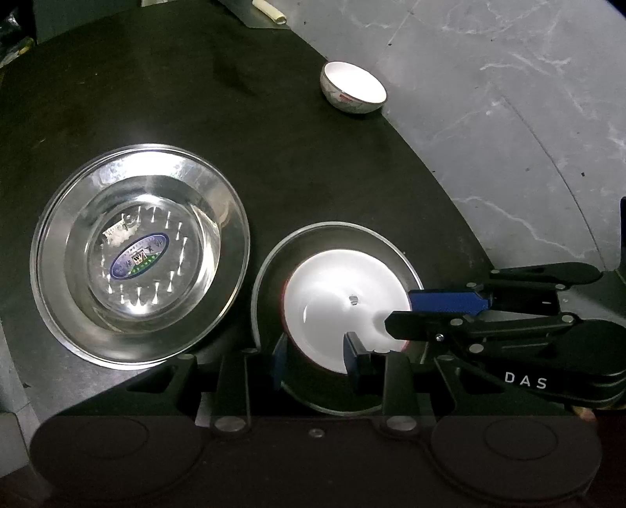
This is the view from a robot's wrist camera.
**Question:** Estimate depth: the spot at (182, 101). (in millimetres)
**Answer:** 246mm.

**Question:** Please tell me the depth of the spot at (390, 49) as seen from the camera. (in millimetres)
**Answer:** 288mm.

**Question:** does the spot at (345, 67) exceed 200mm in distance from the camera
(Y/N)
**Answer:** Y.

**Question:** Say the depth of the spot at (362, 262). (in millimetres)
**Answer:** 194mm.

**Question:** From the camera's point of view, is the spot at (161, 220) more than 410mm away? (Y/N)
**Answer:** N.

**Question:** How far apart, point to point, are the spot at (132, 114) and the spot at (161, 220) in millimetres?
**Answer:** 141mm.

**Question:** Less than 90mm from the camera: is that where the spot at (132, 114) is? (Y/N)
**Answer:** N.

